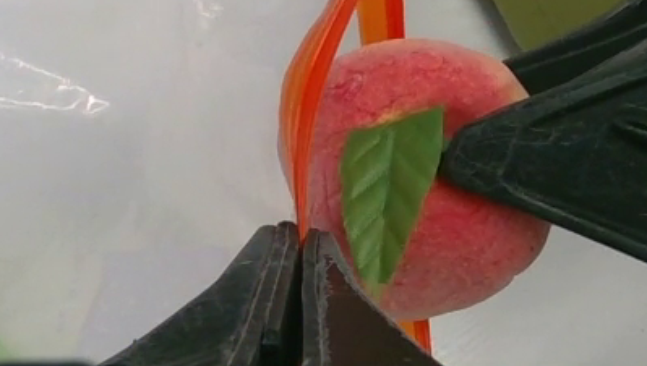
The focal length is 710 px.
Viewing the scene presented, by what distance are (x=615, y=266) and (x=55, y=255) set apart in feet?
1.29

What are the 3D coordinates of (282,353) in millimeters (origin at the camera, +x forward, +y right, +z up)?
(104, -6, -25)

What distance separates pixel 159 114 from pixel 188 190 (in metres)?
0.05

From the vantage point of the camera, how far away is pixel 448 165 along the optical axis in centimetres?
15.3

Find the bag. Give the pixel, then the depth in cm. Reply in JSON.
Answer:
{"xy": [33, 106], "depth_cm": 37.6}

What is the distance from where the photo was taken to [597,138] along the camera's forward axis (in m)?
0.15

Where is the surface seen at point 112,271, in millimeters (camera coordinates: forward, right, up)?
(370, -110, -46)

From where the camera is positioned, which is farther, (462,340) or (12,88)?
(462,340)

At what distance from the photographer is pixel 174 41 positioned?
409 millimetres

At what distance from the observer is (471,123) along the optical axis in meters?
0.15

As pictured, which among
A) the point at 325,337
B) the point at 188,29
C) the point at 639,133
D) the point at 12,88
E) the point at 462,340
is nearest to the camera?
the point at 325,337

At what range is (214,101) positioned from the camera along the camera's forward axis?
0.40 m

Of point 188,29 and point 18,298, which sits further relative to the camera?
point 188,29

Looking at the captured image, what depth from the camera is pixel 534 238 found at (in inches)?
6.51

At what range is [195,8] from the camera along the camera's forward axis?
16.28 inches

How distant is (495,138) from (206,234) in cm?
26.2

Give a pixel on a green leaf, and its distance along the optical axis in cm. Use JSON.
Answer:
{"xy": [389, 183], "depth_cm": 15.2}

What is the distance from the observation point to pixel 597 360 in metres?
0.49

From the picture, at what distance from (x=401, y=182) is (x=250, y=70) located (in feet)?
0.86
